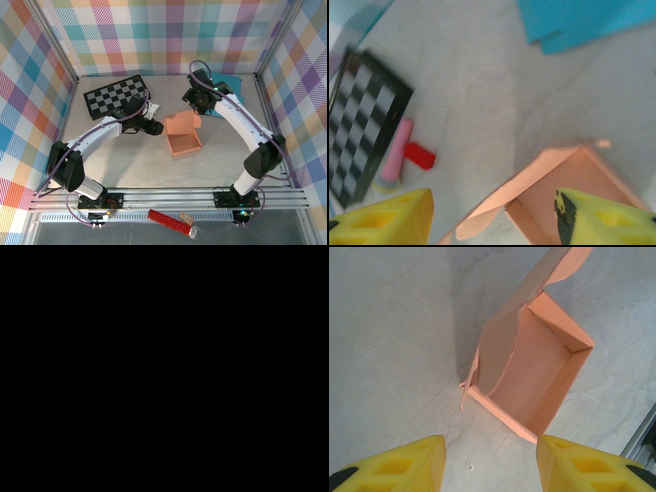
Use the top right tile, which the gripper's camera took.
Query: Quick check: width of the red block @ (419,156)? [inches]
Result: Roughly 1.3 inches
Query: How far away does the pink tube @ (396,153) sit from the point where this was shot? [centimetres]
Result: Roughly 41.1 centimetres
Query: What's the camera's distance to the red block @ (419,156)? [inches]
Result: Roughly 15.5 inches
